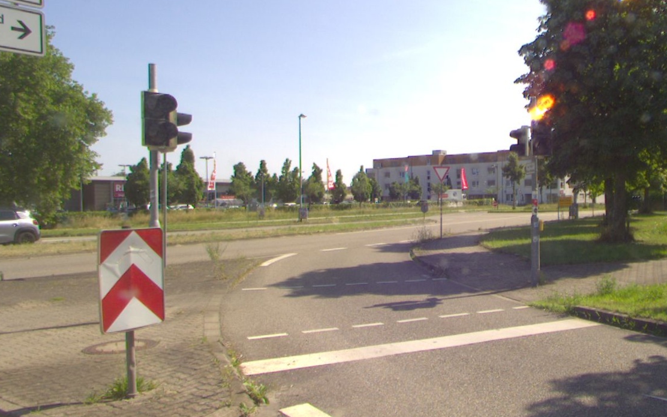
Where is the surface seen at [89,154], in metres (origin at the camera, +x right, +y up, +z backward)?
(-18.19, 3.97, -48.32)

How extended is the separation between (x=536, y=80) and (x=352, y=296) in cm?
1066

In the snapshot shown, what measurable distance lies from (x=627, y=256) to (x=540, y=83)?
630 cm

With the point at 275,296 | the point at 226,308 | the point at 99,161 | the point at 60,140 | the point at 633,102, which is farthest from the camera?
the point at 99,161

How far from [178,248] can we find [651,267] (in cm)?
1697

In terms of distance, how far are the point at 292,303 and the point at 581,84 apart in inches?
439

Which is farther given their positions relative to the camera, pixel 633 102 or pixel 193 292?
pixel 633 102

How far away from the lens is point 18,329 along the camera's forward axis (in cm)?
852

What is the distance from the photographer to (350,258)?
1864 cm

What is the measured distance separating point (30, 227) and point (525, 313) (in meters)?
23.5

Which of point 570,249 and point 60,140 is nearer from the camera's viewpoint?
point 570,249

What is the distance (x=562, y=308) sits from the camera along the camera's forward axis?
8491mm

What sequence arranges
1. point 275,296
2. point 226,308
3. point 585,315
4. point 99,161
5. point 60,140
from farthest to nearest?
point 99,161 > point 60,140 > point 275,296 > point 226,308 > point 585,315

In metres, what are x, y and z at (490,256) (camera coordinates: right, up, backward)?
(4.58, -1.35, -16.59)

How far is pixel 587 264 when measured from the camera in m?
13.7

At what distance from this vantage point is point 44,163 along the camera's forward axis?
46.4 metres

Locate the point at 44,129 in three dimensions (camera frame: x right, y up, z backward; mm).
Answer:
(-20460, 5461, -46354)

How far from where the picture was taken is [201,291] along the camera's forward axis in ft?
38.7

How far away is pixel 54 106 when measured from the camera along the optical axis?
151ft

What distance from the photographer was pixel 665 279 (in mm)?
10634

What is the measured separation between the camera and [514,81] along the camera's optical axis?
18354 millimetres

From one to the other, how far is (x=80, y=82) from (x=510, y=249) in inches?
1684

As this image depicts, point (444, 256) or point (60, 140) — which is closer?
point (444, 256)
